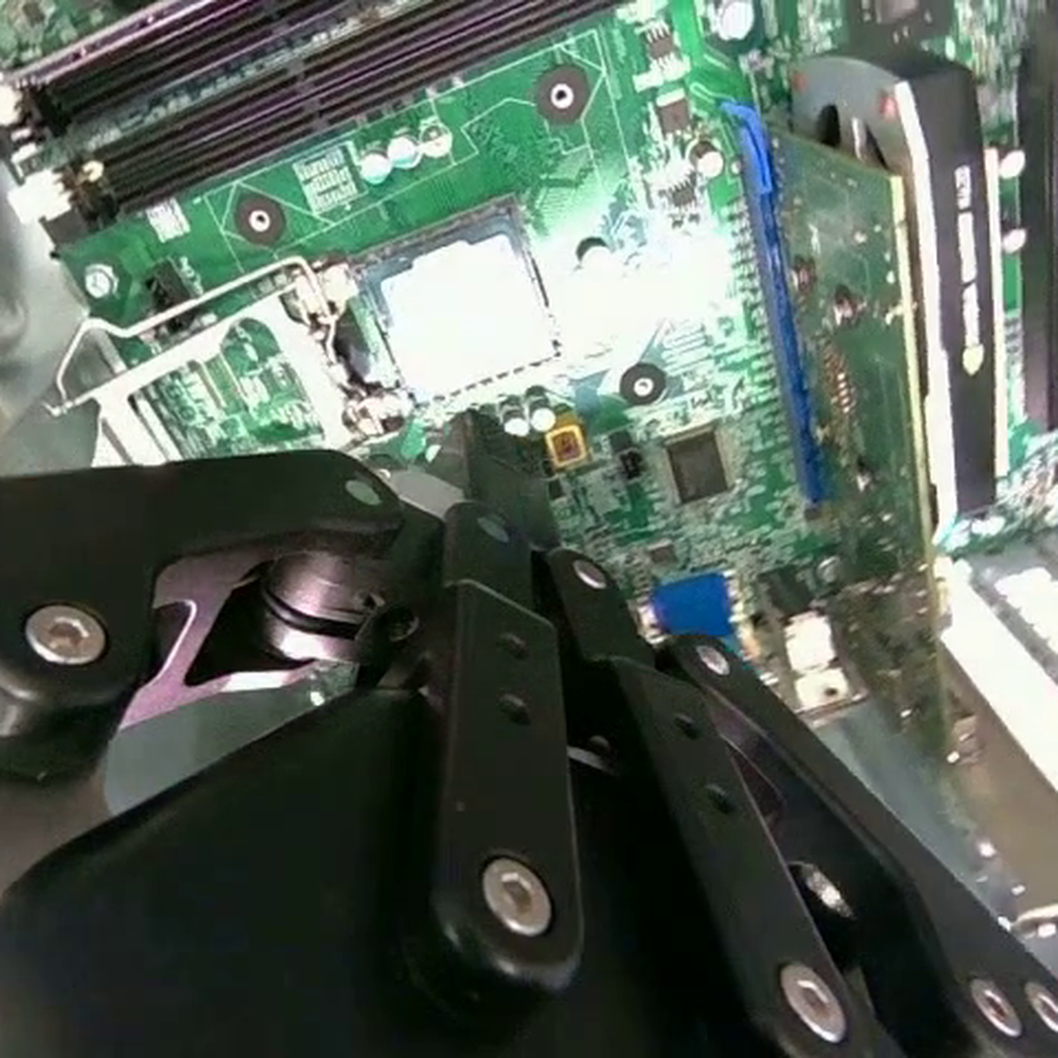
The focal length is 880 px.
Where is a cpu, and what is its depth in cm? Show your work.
Pixel: (468, 309)
Edge pixels: (387, 342), (536, 287)
Size in the image = √((536 − 387)² + (342 − 287)²) = 159 px
Physical size ≈ 3.9 cm
Depth = focal length × physical size ÷ size in the image = 880 × 3.9 ÷ 159 = 21.6 cm
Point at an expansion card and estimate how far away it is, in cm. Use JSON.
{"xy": [845, 333], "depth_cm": 17.7}
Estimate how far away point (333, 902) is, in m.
0.06
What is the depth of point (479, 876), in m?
0.06
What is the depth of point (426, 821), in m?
0.07
